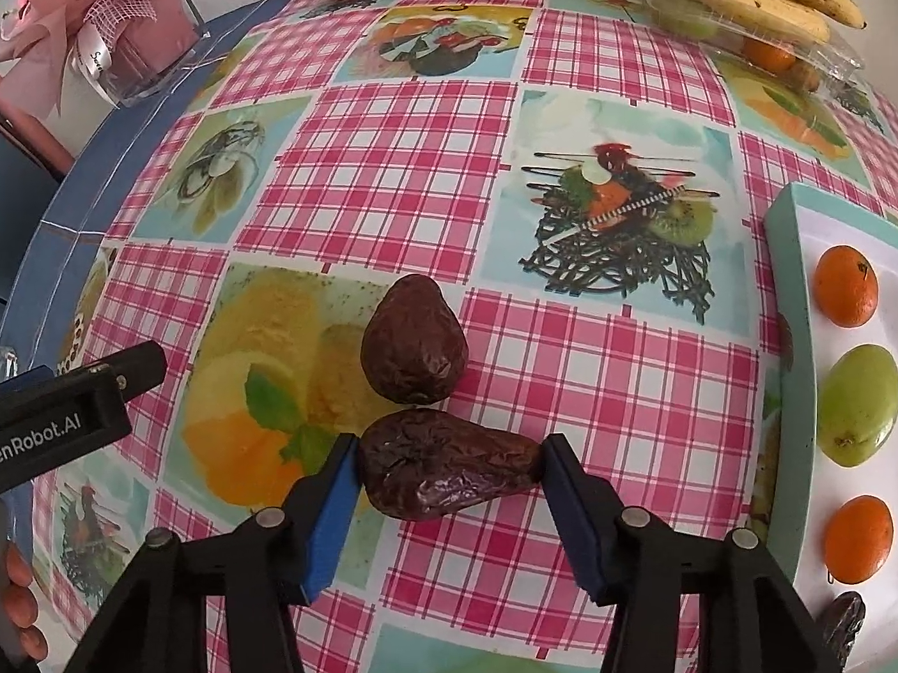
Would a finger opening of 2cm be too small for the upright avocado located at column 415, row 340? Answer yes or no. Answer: Yes.
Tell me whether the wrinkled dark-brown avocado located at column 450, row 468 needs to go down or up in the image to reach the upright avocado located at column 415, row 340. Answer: Up.
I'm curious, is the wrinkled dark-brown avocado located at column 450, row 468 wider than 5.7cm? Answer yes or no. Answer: No.
